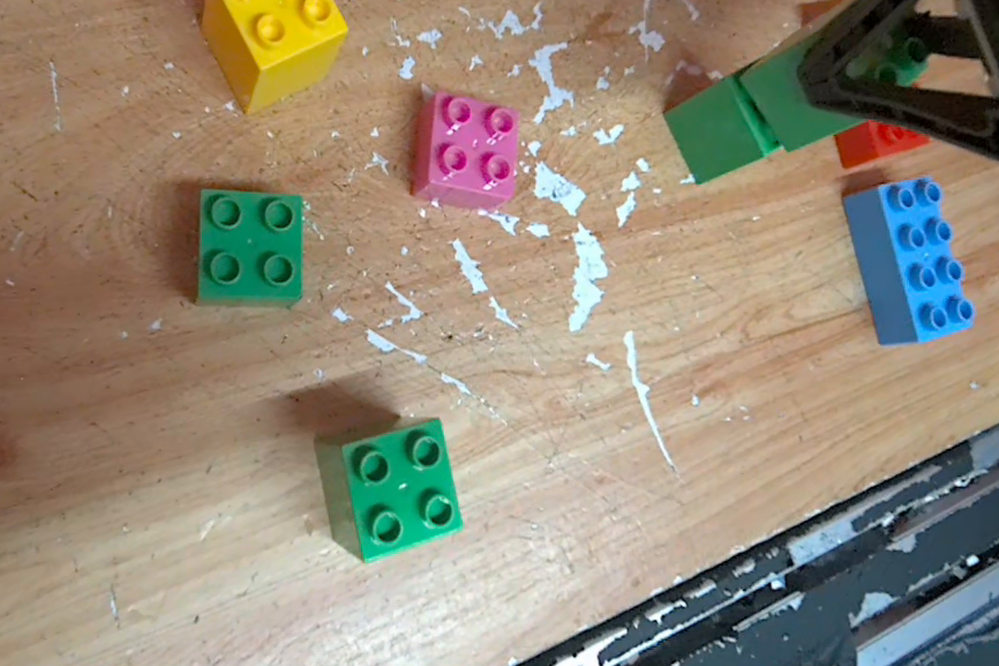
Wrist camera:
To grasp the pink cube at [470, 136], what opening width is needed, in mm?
35
